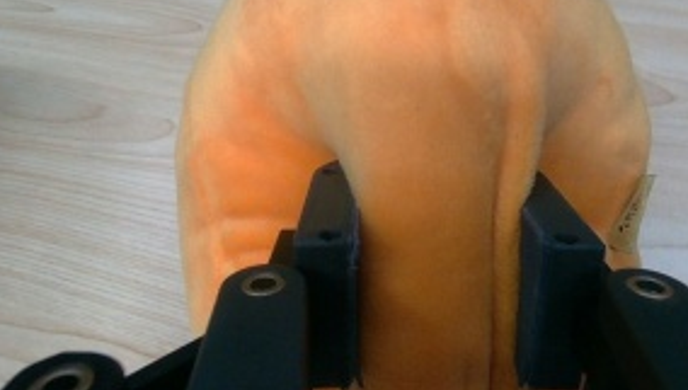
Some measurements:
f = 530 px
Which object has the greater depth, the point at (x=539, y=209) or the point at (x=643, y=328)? the point at (x=539, y=209)
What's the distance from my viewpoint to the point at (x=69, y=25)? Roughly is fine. 298mm
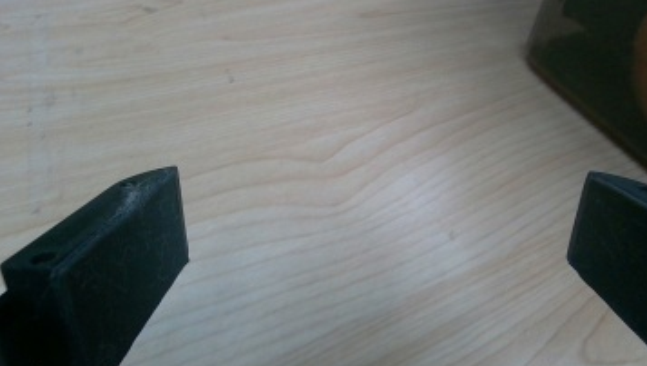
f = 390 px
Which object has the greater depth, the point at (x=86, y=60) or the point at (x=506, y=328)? the point at (x=86, y=60)
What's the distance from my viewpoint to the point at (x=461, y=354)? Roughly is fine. 139mm
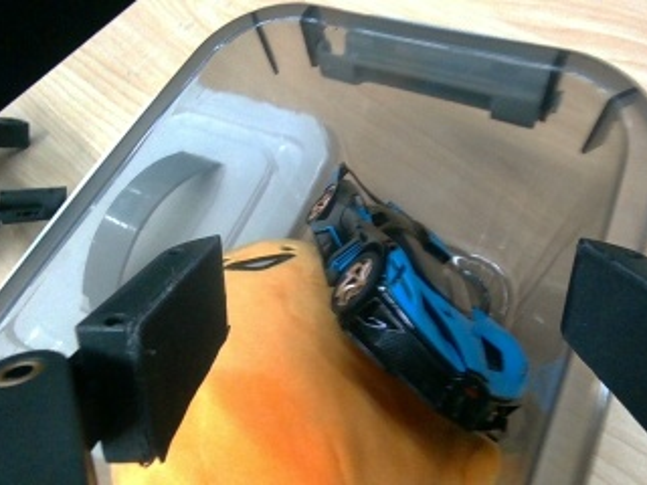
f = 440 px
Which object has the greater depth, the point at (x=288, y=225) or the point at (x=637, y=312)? the point at (x=288, y=225)
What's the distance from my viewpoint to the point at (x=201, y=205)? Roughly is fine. 305mm
